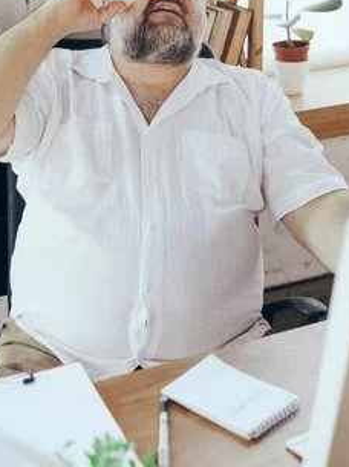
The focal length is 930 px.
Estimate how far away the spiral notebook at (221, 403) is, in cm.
132.6
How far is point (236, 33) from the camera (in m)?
2.37
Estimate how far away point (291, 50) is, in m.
2.71
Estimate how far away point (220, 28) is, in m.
2.36
